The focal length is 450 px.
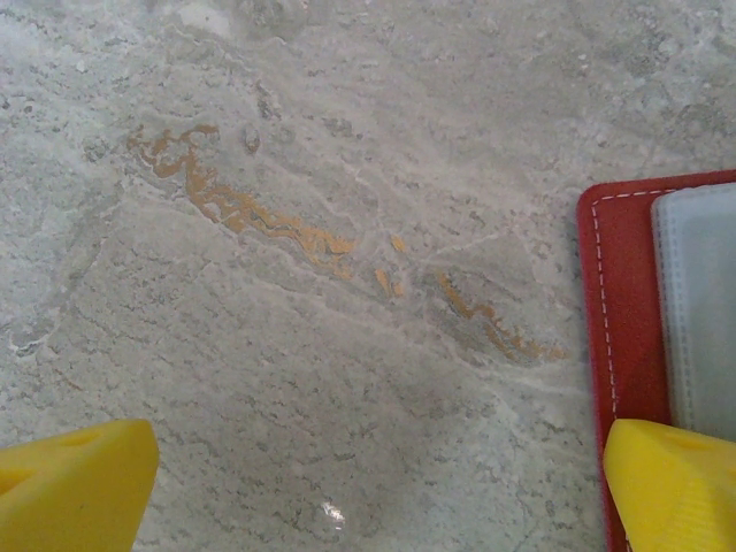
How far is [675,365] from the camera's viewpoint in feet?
0.300

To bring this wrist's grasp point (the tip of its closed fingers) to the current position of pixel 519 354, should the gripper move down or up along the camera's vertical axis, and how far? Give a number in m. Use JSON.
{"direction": "up", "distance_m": 0.017}

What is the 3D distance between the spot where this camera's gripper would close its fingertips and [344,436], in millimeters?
18

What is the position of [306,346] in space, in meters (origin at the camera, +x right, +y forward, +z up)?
(-0.017, 0.111, -0.017)

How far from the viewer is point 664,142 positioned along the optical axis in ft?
0.321

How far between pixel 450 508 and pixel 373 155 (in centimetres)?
8.5

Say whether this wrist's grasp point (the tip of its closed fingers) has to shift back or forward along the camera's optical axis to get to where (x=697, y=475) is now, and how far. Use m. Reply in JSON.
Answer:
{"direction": "back", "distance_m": 0.026}

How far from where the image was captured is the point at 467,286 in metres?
0.105

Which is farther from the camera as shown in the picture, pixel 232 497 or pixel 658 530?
pixel 232 497

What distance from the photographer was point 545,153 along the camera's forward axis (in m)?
0.103

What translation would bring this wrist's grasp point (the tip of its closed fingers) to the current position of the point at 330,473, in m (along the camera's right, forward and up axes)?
(-0.012, 0.016, -0.012)

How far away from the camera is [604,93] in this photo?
0.331ft

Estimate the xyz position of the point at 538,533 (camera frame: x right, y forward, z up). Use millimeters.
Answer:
(37, 99, -57)

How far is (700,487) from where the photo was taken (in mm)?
66

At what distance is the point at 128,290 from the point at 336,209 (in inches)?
2.44

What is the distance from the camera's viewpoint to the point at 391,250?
0.109m

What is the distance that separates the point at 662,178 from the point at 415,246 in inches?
2.16

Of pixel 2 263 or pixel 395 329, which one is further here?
pixel 2 263

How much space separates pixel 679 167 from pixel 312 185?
83mm

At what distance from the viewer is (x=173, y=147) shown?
0.122 metres

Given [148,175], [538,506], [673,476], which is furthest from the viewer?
[148,175]

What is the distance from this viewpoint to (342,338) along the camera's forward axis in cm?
11.0

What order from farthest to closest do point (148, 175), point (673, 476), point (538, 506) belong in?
1. point (148, 175)
2. point (538, 506)
3. point (673, 476)

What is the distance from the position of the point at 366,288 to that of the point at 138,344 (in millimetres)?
65

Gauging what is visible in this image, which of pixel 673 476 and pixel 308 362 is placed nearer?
pixel 673 476

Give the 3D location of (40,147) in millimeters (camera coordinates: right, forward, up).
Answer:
(-97, 131, 38)

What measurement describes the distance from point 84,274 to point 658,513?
145 millimetres
